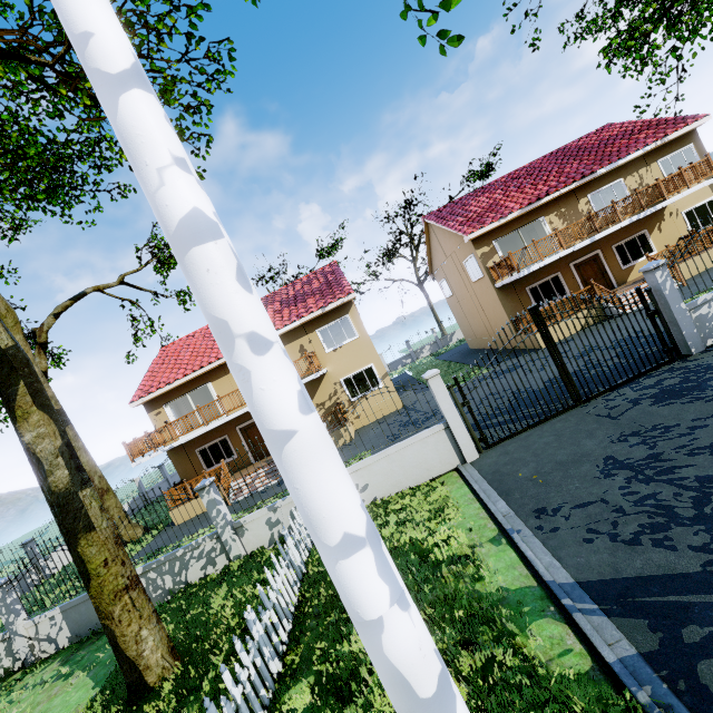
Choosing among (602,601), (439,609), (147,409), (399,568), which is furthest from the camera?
(147,409)

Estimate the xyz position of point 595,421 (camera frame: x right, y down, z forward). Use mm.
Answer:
(5420, 1478, 8086)

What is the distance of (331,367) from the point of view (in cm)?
1958

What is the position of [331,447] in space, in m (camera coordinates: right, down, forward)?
(-0.10, 0.37, 1.45)

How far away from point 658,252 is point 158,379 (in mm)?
26637

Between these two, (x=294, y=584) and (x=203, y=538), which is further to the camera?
(x=203, y=538)

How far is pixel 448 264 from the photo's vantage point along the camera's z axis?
24531 millimetres

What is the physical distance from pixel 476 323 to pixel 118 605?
76.7ft

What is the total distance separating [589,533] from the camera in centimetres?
514

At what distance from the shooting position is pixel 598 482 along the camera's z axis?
6074 millimetres

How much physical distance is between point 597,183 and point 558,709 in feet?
74.7

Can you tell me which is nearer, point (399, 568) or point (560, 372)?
point (399, 568)

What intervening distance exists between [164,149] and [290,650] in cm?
660

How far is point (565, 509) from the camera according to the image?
19.2 feet

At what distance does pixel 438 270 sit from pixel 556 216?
9443 mm

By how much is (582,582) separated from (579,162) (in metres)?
22.8

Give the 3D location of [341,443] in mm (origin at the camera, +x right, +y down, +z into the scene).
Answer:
(-745, 4331, 17656)

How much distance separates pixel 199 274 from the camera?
1367 millimetres

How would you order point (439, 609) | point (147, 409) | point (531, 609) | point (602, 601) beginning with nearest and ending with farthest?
point (602, 601) < point (531, 609) < point (439, 609) < point (147, 409)

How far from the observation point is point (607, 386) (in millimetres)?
9719

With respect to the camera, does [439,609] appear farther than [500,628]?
Yes

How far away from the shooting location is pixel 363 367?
19531 millimetres

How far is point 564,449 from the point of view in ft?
24.9
